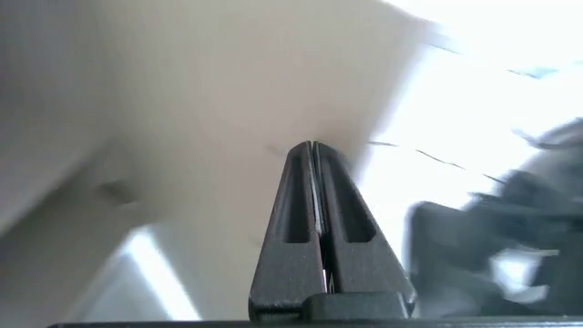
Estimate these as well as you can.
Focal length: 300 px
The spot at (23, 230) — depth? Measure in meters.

0.576

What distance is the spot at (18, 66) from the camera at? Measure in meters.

0.390

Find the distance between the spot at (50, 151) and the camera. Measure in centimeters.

40.2

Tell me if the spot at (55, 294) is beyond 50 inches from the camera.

No

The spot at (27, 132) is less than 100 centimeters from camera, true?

Yes

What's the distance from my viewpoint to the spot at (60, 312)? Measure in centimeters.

52.1

